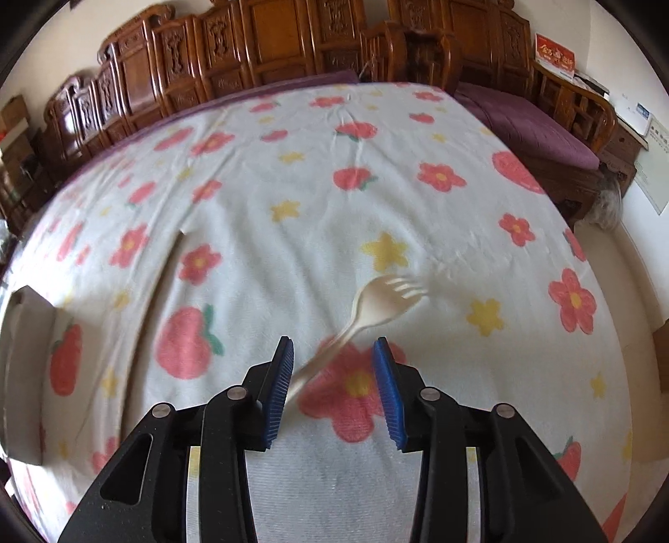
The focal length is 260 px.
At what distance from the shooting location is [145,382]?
0.126 m

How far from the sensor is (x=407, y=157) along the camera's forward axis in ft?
0.724

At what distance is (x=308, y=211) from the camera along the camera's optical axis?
18.8cm

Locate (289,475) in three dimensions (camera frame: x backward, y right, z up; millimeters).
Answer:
(-99, -21, -94)

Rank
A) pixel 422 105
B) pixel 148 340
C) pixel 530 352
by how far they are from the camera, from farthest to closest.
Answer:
1. pixel 422 105
2. pixel 148 340
3. pixel 530 352

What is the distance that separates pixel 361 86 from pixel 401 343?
45.2cm

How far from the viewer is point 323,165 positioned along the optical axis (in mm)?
221

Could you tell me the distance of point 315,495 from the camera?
9.2 cm

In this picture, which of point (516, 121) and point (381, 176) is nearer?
point (381, 176)

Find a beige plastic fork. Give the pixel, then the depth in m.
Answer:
(368, 309), 0.138 m

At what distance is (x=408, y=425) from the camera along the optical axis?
2.60 inches

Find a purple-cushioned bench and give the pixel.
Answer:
[535, 125]

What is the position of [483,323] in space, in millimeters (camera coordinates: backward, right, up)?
(-130, 87, -24)

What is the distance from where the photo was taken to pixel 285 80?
79.7cm

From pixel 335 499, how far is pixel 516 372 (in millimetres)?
117

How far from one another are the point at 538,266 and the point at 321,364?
16.7 cm

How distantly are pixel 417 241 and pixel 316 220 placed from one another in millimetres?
73

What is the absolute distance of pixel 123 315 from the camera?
15.4 cm

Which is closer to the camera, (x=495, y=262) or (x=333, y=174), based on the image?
(x=495, y=262)
